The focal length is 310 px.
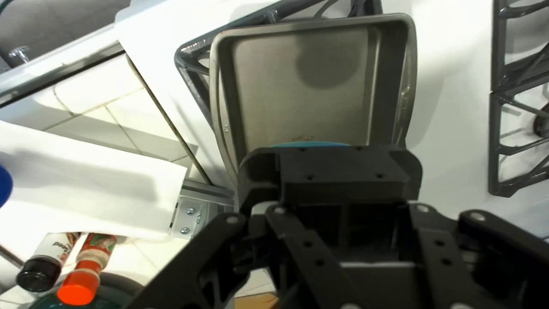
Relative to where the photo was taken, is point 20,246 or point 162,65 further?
point 20,246

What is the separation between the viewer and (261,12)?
0.372 m

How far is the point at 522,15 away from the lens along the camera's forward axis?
41.5cm

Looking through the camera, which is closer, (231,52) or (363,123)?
(231,52)

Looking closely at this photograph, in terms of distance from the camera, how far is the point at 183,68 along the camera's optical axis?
39.3 cm

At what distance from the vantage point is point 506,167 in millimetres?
578

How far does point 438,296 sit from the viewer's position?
74mm

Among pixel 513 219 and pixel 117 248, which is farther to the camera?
pixel 513 219

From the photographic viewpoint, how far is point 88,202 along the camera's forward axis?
434 mm

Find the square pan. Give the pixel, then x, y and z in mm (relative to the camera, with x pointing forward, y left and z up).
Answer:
[300, 94], at (418, -32, 82)

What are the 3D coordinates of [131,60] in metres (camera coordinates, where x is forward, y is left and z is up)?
(0.389, 0.179, 0.119)

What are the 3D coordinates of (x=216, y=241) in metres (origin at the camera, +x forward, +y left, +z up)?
(0.105, 0.020, -0.028)

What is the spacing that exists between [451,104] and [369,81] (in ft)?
0.529

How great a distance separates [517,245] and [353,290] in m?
0.065

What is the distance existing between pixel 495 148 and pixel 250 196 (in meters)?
0.542

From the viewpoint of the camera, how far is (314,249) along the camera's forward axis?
9.4 centimetres

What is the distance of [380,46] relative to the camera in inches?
15.41

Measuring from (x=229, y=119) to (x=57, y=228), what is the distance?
31.5 centimetres
